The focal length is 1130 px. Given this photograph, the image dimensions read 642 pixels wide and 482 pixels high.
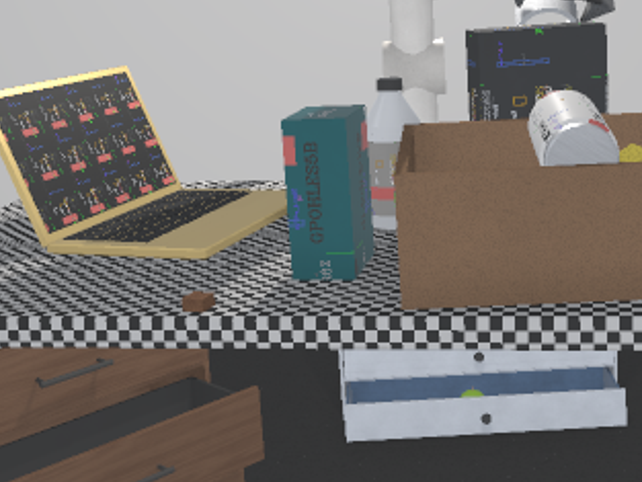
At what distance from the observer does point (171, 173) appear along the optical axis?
5.066 feet

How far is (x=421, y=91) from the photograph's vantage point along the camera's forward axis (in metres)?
1.416

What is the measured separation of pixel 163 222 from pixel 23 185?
165 mm

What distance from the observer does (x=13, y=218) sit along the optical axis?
1.494 metres

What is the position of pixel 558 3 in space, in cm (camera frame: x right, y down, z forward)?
(34.7, -34.7, 160.6)

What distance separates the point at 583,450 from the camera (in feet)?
9.347

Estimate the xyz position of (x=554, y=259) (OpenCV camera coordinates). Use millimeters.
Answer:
(202, 16, 970)

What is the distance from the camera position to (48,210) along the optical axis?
4.289 feet

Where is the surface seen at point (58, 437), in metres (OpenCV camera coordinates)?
(-0.474, 0.353, 2.107)

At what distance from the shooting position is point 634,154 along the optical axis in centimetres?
108.1

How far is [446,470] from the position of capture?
2.803 metres

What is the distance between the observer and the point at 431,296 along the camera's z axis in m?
0.989

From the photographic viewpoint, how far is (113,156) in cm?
144.7
